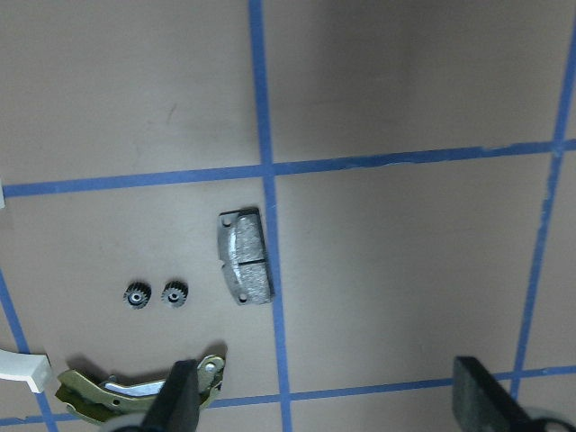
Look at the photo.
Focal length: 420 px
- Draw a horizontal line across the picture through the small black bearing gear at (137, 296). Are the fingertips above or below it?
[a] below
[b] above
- a
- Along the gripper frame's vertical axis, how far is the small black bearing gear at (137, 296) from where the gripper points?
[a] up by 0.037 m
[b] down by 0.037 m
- b
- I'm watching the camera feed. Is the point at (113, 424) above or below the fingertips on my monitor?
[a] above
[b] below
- b
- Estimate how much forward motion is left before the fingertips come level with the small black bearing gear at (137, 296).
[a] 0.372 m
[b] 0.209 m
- b
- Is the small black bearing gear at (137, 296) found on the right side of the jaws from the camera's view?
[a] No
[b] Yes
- a
